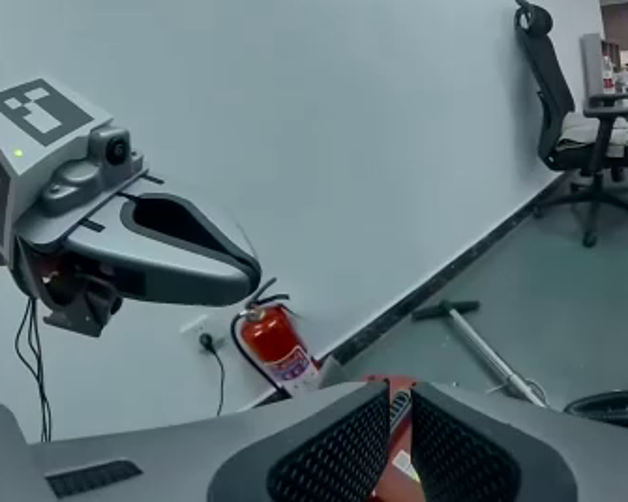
1. What's the z-distance of the point at (417, 214) from the camera?
974 mm.
2. What depth would a depth sensor at the camera report for the vacuum cleaner seen at (398, 482)?
282 mm.
3. Looking at this photo, is the point at (437, 205) farther from the camera than the point at (291, 145)? Write 1 for yes and 0 for no.
1
4. Of the two, the point at (244, 34) and the point at (598, 14), which is closest to the camera?
The point at (244, 34).
5. Could you estimate how far the point at (396, 499) is from the camera?
266 mm.
6. I'd like the distance from the camera to the point at (370, 302).
998 mm.
